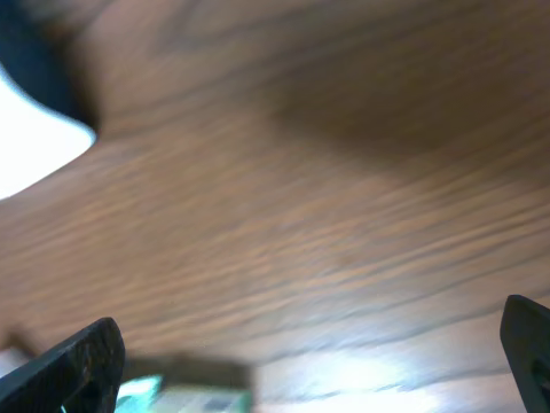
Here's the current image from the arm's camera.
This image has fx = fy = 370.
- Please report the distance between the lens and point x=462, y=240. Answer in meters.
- 0.180 m
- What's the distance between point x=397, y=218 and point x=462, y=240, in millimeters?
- 34 mm
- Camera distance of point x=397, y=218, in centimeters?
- 18.8 cm
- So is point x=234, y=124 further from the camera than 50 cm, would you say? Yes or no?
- No
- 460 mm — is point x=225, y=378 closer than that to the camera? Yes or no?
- Yes
